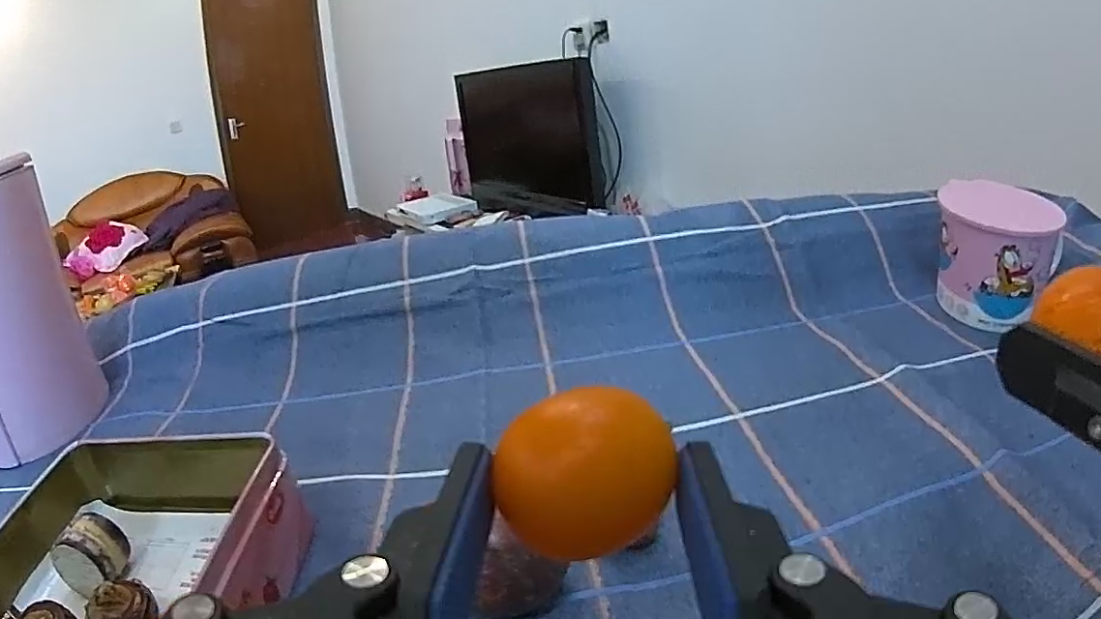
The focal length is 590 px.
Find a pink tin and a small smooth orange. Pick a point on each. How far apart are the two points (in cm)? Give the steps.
Pink tin: pixel (1000, 235), depth: about 30.9 cm
Small smooth orange: pixel (587, 461), depth: about 10.5 cm
Gap in the image plane: about 27.6 cm
Depth gap = 30.9 - 10.5 = 20.4 cm
Total distance = sqrt(gap in the image plane^2 + depth gap^2) = sqrt(27.6^2 + 20.4^2) = 34.3 cm
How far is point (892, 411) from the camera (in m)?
0.271
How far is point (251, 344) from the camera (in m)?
0.387
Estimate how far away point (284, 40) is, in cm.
354.6
